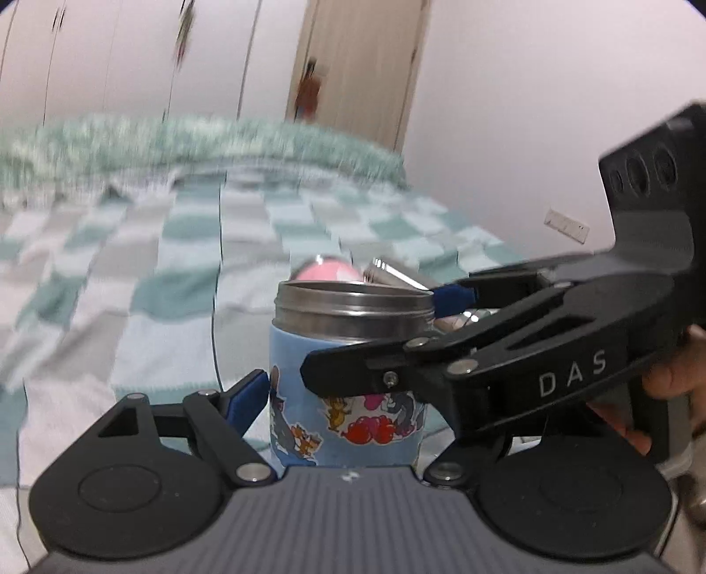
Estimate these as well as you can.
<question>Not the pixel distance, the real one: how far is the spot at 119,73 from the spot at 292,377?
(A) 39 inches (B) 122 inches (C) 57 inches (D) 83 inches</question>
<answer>D</answer>
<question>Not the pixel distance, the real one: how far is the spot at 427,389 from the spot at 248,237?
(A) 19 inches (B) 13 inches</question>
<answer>A</answer>
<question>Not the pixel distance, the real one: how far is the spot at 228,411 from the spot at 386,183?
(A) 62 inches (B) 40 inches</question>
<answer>B</answer>
